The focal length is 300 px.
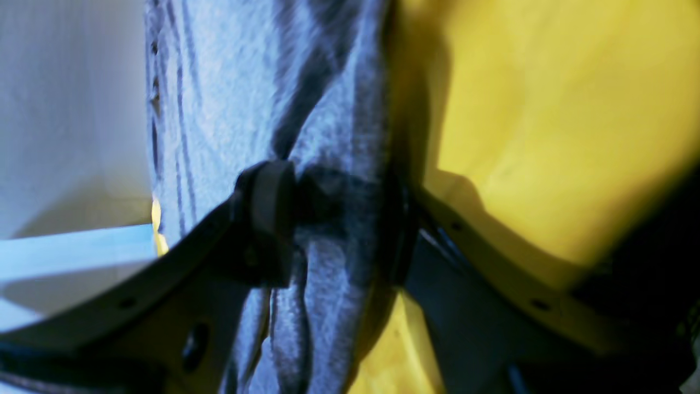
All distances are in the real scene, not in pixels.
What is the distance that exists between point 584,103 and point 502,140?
0.063ft

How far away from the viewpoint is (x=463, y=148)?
0.289 ft

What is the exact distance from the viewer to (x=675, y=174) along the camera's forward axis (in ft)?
0.197

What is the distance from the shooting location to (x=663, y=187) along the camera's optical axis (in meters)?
0.062

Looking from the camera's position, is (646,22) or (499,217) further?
(499,217)

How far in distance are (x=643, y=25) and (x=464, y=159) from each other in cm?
4.5

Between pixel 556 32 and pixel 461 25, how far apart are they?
2.5 cm

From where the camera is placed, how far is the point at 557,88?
68mm

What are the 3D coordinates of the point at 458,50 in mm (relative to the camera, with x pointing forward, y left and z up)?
(85, -31, 42)

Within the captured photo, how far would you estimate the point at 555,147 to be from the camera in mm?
70

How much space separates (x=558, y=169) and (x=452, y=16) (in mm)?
51

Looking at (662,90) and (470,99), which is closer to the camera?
(662,90)

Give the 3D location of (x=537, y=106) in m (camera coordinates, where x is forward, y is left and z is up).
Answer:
(0.072, -0.045, 0.022)

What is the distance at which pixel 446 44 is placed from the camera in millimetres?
88

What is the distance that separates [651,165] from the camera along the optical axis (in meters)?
0.061

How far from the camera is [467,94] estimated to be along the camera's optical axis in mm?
85

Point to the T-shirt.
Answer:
(328, 137)
